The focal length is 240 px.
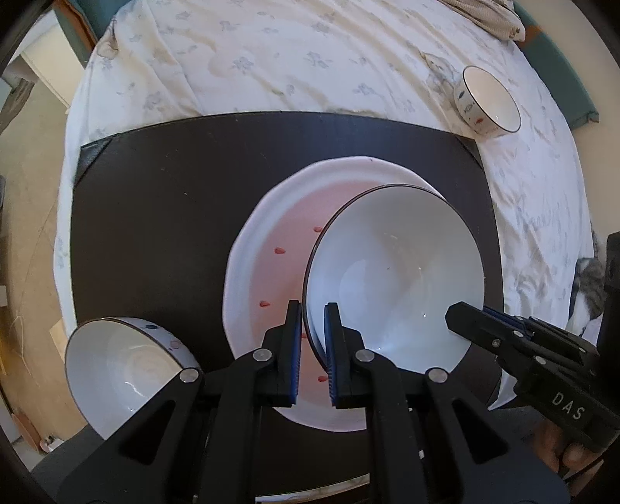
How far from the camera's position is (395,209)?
0.427 ft

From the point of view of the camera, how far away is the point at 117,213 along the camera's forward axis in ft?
0.51

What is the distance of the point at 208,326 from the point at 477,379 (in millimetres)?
326

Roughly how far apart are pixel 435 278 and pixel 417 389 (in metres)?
0.10

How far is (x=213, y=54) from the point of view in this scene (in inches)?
7.27

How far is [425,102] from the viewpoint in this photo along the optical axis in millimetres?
243

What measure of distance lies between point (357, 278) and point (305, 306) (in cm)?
6.5

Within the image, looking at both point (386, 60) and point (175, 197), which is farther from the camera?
point (386, 60)

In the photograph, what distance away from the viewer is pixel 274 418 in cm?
16.9

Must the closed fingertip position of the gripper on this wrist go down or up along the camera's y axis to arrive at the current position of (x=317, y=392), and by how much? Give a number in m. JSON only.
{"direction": "down", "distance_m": 0.063}

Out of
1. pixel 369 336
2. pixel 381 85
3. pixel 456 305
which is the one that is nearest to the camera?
pixel 456 305

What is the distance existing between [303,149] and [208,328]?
0.17 m

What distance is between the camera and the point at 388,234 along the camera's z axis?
0.501 feet

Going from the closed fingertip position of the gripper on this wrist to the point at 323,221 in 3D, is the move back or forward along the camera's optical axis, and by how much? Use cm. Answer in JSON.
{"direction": "forward", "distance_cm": 4.1}

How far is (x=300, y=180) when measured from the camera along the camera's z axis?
147 mm

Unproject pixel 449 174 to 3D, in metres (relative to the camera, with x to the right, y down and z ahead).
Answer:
(0.160, -0.086, 0.235)

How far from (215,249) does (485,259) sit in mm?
296

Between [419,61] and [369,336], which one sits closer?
[369,336]

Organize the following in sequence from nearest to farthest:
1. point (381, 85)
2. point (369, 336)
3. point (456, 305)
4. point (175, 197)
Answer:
point (456, 305) < point (369, 336) < point (175, 197) < point (381, 85)

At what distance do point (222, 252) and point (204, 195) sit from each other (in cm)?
4.9

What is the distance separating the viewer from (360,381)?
0.07 metres

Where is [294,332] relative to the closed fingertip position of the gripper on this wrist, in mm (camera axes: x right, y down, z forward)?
(-6, -2, -42)

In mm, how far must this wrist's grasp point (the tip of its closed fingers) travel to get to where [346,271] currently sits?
37

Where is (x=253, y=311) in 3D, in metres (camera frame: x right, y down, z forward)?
(-0.036, 0.039, 0.141)

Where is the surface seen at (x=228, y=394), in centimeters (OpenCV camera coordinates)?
(-2.4, 4.2, 5.6)

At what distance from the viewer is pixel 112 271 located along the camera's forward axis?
15.0 cm
